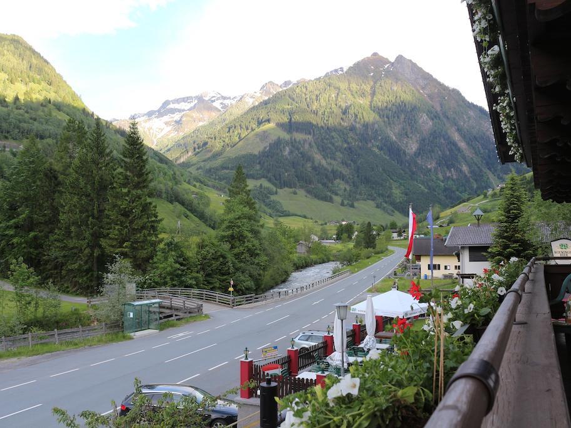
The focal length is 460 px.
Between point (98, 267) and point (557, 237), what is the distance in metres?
40.3

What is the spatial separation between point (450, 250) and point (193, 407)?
53316 millimetres

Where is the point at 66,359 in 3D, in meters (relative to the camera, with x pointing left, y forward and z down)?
(10.68, 22.11, 7.08)

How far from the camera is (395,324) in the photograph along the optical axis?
2.72 meters

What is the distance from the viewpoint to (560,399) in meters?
1.73

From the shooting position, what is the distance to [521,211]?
31916 mm

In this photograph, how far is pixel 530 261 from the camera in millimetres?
7607

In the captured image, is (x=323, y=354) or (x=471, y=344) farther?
(x=323, y=354)

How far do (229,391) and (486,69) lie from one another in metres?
8.98

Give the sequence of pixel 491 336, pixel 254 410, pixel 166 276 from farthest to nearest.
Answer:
pixel 166 276, pixel 254 410, pixel 491 336

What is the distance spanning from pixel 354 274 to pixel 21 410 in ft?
201

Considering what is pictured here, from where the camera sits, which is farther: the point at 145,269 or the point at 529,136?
the point at 145,269

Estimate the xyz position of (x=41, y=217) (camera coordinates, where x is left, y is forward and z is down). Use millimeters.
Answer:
(25696, 47698, 403)

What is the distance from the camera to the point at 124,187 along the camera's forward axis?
1828 inches

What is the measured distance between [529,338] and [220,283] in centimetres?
4440

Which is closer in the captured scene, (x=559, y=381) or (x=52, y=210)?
(x=559, y=381)

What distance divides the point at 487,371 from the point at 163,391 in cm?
1302

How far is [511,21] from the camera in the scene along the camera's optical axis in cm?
287

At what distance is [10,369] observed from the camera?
2020 cm

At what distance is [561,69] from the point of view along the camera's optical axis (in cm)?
268

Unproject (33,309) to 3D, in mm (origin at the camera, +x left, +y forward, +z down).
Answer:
(15925, 28671, 6063)

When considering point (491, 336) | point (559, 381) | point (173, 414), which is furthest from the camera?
point (173, 414)

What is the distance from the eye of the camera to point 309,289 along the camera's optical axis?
53.5 m
